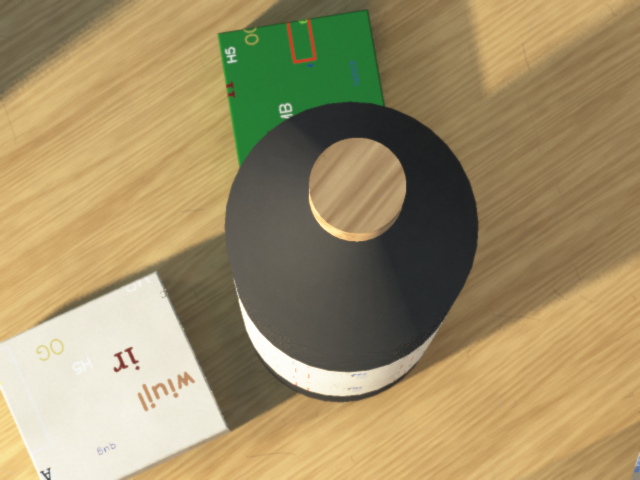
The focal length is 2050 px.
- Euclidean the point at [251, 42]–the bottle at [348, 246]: 29 cm.
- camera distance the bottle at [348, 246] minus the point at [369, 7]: -31 cm.
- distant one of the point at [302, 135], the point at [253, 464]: The point at [253, 464].
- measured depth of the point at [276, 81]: 93 cm.
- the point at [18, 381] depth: 91 cm.
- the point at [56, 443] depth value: 90 cm.
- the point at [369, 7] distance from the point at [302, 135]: 28 cm.
